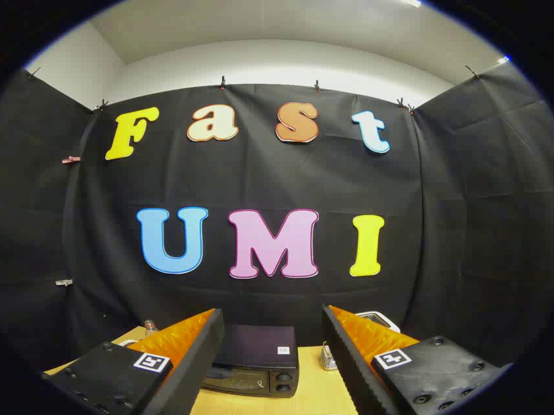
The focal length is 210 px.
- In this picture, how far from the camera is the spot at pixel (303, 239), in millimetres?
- Close to 776 millimetres.
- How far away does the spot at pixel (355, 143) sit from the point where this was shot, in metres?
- Depth: 0.828 metres.
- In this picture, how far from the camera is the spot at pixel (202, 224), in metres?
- 0.771 metres from the camera.
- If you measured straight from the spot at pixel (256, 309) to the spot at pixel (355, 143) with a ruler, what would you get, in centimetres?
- 89.5 centimetres or so.
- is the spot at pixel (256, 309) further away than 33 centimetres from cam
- yes
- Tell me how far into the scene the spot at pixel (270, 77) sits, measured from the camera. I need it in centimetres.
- About 85.1 centimetres.
